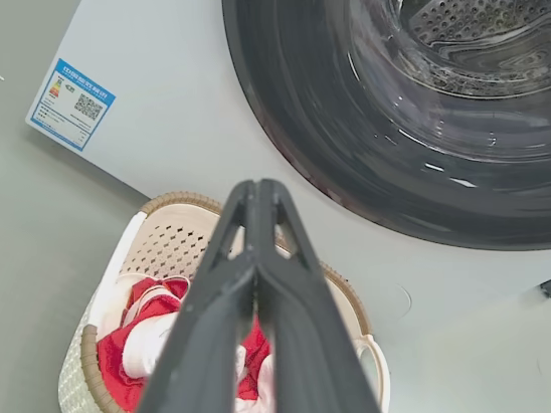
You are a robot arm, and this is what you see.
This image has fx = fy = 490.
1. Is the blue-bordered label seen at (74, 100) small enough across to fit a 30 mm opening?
No
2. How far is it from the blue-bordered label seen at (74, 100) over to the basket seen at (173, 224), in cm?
18.8
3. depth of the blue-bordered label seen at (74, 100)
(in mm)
563
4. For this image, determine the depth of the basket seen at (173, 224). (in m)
0.519
